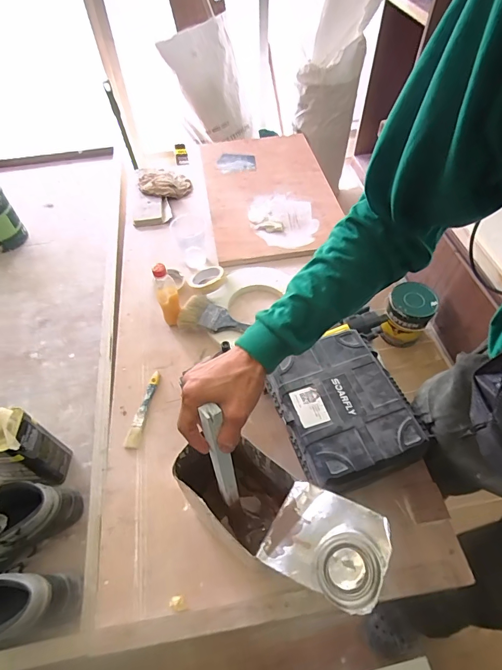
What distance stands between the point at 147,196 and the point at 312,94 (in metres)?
1.150

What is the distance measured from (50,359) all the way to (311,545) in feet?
3.200

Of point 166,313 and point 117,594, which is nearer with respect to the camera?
point 117,594

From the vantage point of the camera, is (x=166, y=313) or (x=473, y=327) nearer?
(x=166, y=313)

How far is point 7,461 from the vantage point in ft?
2.405

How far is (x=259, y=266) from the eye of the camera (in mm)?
1028

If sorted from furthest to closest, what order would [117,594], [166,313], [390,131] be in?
1. [166,313]
2. [117,594]
3. [390,131]

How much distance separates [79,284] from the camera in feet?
4.263

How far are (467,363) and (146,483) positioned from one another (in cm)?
59.1

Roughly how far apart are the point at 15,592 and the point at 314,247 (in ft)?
3.312

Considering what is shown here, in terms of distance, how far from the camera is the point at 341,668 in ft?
3.173

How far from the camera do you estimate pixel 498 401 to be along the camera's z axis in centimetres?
44.7

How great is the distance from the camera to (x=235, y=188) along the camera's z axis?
1.196 m

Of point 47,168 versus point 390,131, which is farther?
point 47,168

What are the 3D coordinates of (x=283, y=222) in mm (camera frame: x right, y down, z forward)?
(97, -335, 1106)

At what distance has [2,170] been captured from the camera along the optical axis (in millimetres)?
1641

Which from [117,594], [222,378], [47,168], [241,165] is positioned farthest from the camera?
[47,168]

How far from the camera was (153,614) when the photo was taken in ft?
1.896

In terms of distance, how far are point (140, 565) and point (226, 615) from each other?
16.3 cm

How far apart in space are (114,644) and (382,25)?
2.515 meters

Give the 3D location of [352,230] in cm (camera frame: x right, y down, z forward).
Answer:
(11.0, -11.3, 40.1)

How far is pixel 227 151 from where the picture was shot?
1.364 metres

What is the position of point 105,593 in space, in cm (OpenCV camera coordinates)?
(-23.7, 42.0, 60.4)
